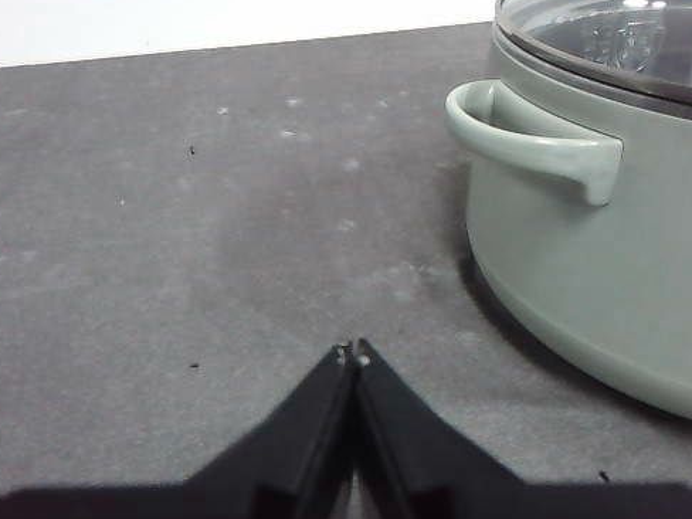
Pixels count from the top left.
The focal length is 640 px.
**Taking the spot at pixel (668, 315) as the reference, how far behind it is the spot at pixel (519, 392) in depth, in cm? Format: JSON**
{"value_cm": 5.8}

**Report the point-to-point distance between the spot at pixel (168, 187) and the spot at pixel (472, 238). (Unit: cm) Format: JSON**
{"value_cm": 23.7}

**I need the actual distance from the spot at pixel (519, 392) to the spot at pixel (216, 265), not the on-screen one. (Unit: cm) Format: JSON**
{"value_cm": 18.4}

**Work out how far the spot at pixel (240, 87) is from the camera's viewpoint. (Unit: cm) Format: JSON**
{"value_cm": 62.7}

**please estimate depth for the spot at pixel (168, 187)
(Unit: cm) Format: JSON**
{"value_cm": 45.6}

